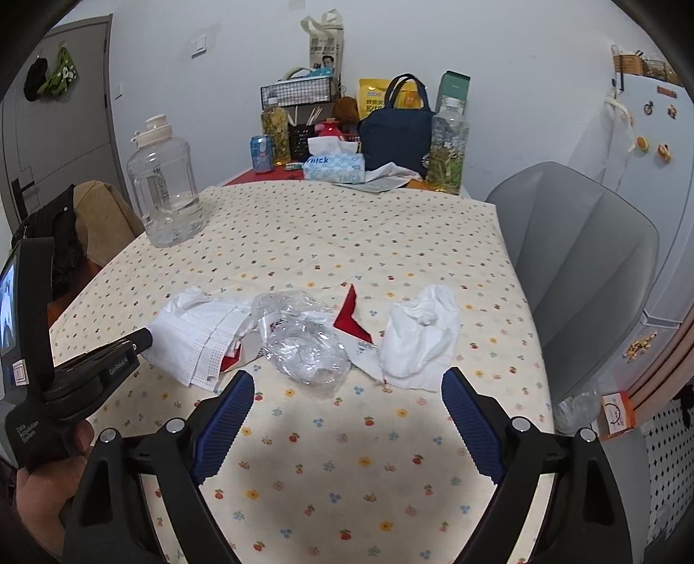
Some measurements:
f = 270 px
[request] The surface at [404, 426] closer than 100mm to the lens? True or false?
[reply] false
[request] The surface at [571, 297] is it farther from camera than the surface at [182, 188]? True or false?
[reply] true
[request] How far off is the surface at [560, 226] from whoever took this picture, in millimetres? No need to be exact.
[reply] 452
[request] Estimate how far from the lens the surface at [316, 410] is. Answer in millimetres. No need to be exact.
[reply] 189
[request] From the camera, how far is the surface at [497, 335], in millimetres? No need to be exact.
[reply] 241
[request] What's the camera's distance to the surface at [188, 186], in millimetres? No need to be exact.
[reply] 364
[request] How far is the surface at [560, 226] away from the surface at [182, 188], in millimetres? No need to be exact.
[reply] 770
